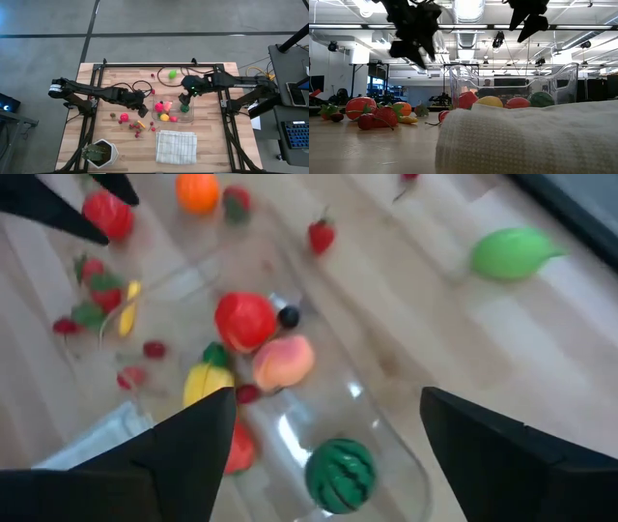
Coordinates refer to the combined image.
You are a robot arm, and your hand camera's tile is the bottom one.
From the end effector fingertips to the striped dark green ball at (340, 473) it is 17 centimetres.
